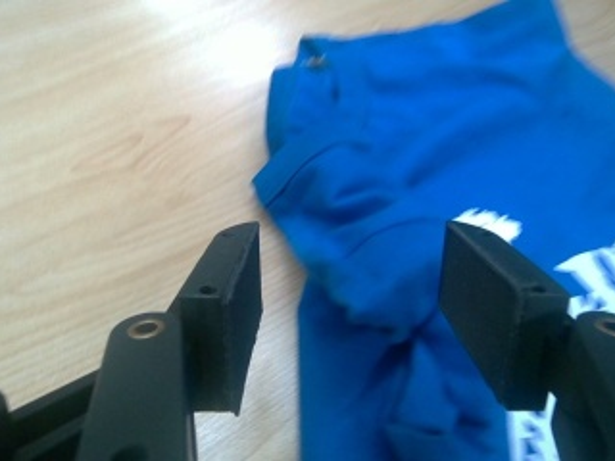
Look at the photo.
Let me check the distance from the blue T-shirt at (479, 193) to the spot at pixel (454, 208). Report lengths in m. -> Around 0.017 m
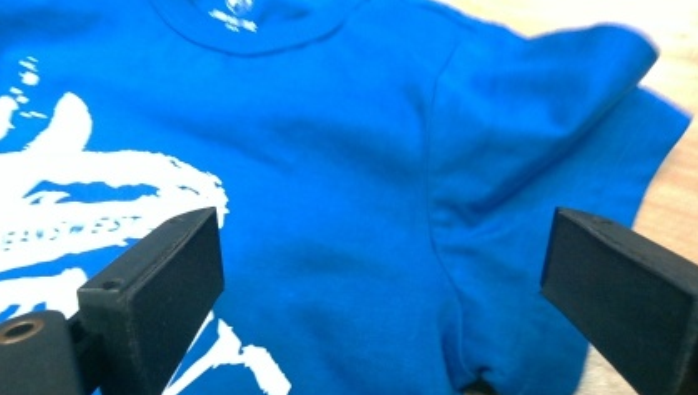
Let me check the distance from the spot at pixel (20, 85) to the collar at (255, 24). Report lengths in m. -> Around 0.116 m
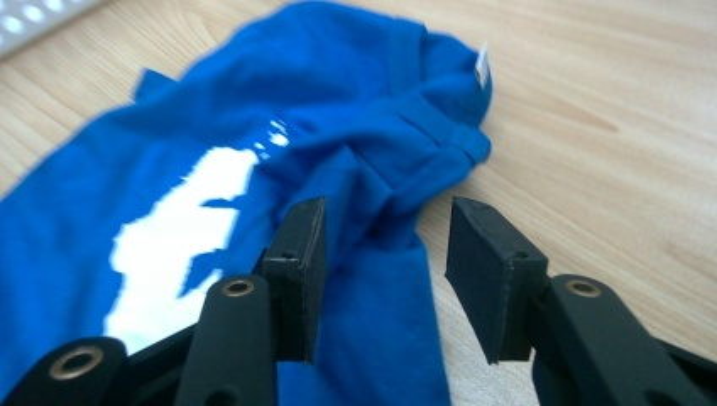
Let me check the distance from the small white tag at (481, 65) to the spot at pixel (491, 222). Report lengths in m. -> Around 0.113 m
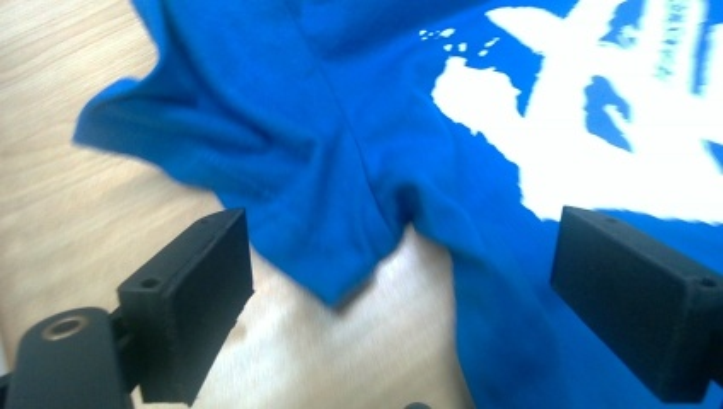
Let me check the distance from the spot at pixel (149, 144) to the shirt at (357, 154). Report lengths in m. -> Around 0.077 m
